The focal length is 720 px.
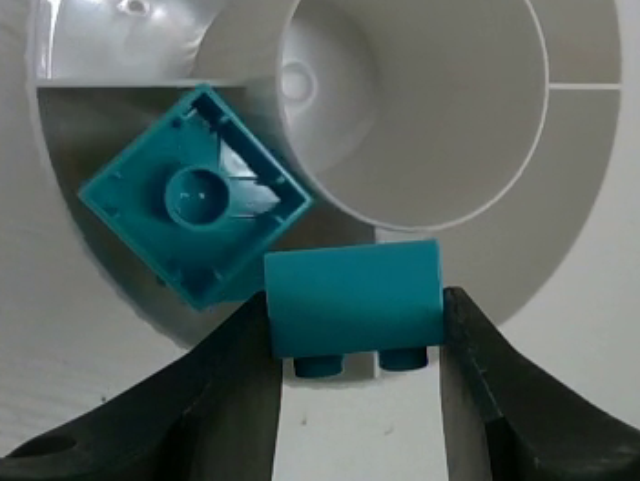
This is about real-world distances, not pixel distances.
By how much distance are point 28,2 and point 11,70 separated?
21 millimetres

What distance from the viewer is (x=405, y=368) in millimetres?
137

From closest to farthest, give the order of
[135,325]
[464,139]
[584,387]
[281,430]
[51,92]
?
1. [51,92]
2. [464,139]
3. [135,325]
4. [281,430]
5. [584,387]

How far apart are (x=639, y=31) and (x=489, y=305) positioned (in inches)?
7.03

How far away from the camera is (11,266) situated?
23.8 centimetres

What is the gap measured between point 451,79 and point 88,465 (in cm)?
13.9

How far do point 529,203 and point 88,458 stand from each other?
0.161 meters

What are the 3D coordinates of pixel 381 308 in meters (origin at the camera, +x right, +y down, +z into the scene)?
(0.012, 0.013, 0.134)

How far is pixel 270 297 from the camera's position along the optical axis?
0.135m

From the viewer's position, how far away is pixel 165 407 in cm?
8.9

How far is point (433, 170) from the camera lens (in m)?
0.173

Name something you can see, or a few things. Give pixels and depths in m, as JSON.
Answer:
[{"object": "teal brick", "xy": [352, 301], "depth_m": 0.135}]

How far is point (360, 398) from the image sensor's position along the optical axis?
0.949 feet

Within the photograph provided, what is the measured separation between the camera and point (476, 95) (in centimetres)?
17.1

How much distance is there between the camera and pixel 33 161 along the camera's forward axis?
0.234 metres

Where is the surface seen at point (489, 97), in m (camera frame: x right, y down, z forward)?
(0.040, -0.034, 0.167)

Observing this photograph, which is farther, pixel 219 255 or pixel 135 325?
pixel 135 325
